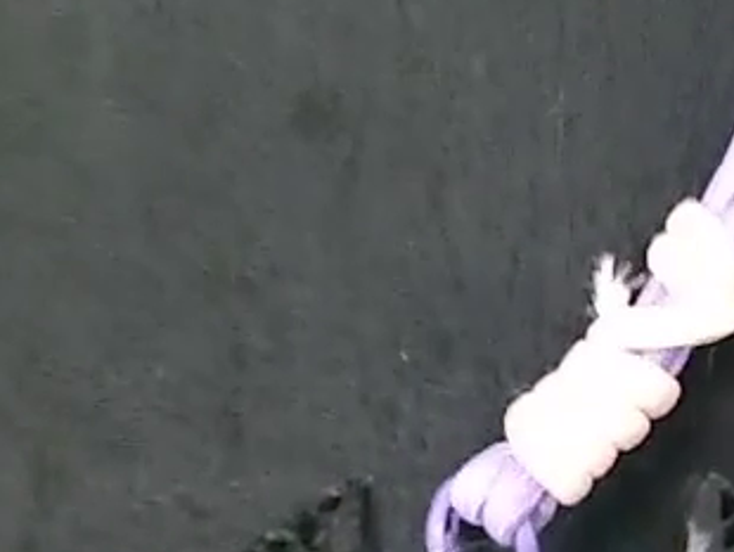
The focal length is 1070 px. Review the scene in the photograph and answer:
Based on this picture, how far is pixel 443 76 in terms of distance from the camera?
0.549 ft

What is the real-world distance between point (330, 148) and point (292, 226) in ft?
0.05

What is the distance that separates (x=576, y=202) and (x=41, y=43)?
0.09 m

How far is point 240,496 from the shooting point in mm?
180

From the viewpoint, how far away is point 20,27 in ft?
0.61

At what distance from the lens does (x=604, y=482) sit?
165 millimetres

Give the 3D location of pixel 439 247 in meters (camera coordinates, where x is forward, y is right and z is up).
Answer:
(0.169, 0.011, 0.004)

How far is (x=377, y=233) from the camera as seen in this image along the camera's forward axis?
0.562ft

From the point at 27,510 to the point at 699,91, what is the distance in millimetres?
131

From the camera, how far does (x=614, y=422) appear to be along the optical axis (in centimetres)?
14.8

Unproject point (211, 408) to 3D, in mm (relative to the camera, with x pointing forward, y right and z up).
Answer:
(180, -26, -22)

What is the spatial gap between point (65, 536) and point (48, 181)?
0.199 feet

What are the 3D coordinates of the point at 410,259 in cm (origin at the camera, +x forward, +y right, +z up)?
(17.0, 0.7, 0.3)

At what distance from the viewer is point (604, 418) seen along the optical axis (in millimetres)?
148

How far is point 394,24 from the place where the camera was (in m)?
0.17

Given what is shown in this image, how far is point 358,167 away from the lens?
0.563ft

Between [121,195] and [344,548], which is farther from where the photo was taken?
[121,195]

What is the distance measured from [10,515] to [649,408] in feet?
0.37

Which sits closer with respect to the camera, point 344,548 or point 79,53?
point 344,548

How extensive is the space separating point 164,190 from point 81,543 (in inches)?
2.46

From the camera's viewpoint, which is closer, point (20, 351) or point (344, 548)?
point (344, 548)
